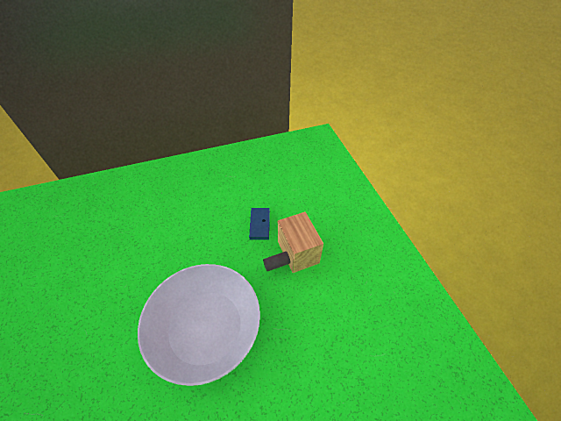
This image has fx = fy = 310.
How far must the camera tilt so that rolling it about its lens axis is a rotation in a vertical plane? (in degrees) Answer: Approx. 52 deg
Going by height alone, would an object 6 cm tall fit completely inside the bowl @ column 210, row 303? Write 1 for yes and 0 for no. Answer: 0
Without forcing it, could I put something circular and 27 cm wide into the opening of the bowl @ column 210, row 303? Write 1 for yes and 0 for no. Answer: 0
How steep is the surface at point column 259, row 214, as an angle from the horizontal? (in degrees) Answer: Approx. 0 deg
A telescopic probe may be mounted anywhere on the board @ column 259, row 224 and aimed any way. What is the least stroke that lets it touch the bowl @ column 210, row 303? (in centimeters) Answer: Approx. 8 cm
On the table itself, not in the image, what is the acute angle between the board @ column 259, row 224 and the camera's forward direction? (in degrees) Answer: Approx. 0 deg
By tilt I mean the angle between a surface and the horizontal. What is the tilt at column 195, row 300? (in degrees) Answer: Approx. 2 deg
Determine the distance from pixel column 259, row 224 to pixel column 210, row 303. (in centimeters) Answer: Approx. 15 cm
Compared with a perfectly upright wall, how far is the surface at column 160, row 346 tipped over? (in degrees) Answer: Approx. 52 deg
